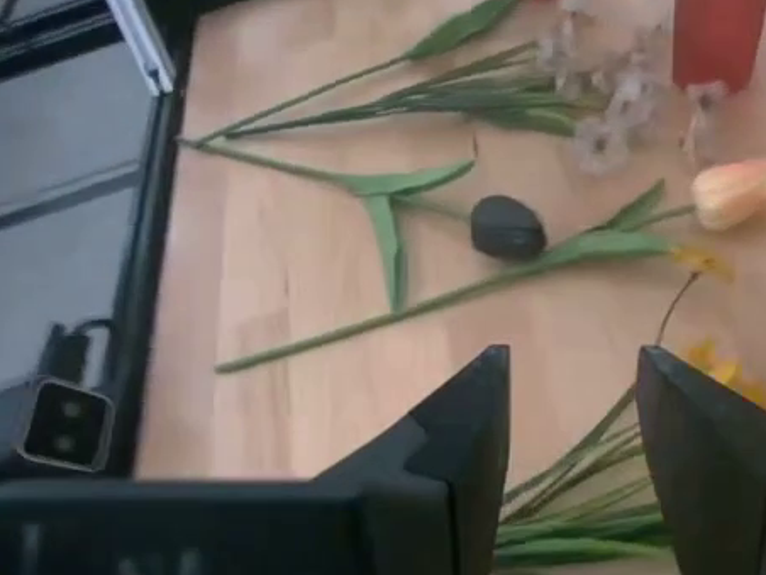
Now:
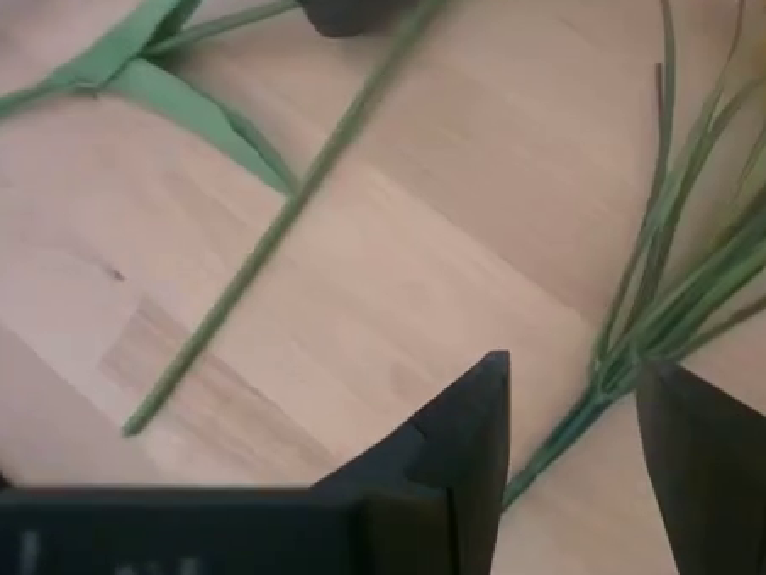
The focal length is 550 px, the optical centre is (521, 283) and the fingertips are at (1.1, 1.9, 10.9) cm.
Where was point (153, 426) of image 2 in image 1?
[230, 376]
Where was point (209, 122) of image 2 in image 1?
[387, 245]
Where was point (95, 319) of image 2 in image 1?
[258, 302]
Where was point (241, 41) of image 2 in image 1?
[436, 220]
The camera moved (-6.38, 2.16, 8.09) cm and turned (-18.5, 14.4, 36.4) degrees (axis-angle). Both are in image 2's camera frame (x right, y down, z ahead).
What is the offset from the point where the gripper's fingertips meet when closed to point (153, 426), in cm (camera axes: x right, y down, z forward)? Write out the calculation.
Same point in image 1: (230, 376)
Lens distortion: small, but there's too little parallax to triangulate reliably
Depth by eye ≈ 20.6 cm
Right of the camera ≈ -14.0 cm
Down from the camera ≈ 5.4 cm
Offset = (right, down, depth) - fingertips = (-14.0, 5.4, 20.6) - (1.1, 1.9, 10.9) = (-15.1, 3.5, 9.7) cm
Between the fingers? no
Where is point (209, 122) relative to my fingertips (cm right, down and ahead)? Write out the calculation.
Same point in image 1: (387, 245)
Lens distortion: small
Corrected for the turn = (387, 245) rotated by (18.5, -14.4, -36.4) degrees = (169, 207)
Disparity in y = 207 - 122 = 85 px
Pixels from centre = 207 - 283 = -76 px
Depth = (focal length × move down - pixels from centre × move ahead) / disparity = (550 × 2.16 - (-76) × 8.09) / 85 = (1188 - (-614.84)) / 85 = 1802.84 / 85 = 21.2 cm
Right of the camera ≈ -12.2 cm
Down from the camera ≈ -6.2 cm
Offset = (right, down, depth) - fingertips = (-12.2, -6.2, 21.2) - (1.1, 1.9, 10.9) = (-13.3, -8.1, 10.3) cm
Between the fingers? no
